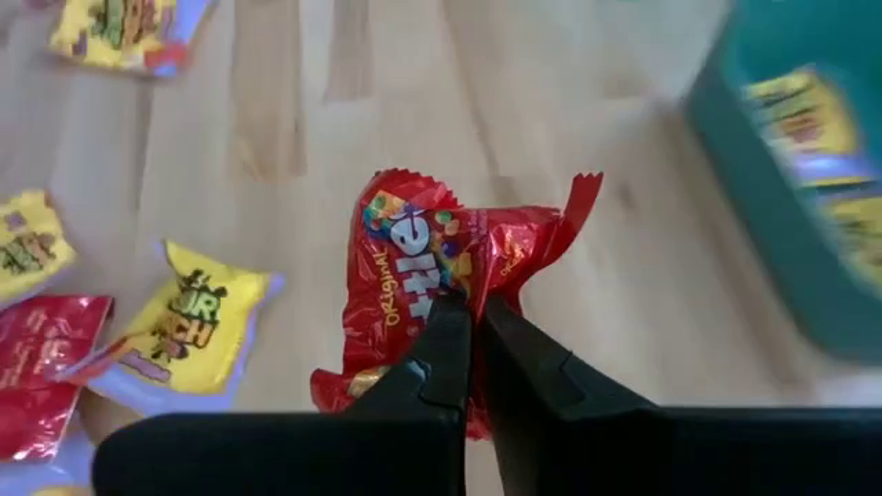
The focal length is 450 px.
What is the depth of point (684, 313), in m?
0.220
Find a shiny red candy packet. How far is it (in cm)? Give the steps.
Location: (50, 325)
Opposite edges: (56, 296), (56, 452)
Apparent size = 452 - 296 = 156 px
Physical size ~ 6.6 cm
Distance from the camera = focal length * physical size / apparent size = 450 * 6.6 / 156 = 19.0 cm
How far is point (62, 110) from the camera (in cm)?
25.3
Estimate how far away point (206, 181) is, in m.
0.238
